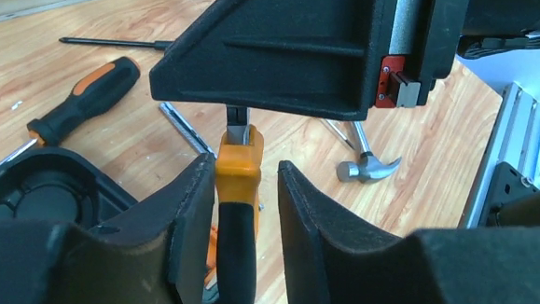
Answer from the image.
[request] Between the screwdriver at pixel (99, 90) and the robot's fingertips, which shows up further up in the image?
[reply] The screwdriver at pixel (99, 90)
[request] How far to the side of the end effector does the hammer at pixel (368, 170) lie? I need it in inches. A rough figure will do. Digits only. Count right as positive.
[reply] 5
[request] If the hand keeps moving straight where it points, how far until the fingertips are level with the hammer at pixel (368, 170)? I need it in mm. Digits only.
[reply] 107
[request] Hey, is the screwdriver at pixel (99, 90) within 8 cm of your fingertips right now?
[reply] No
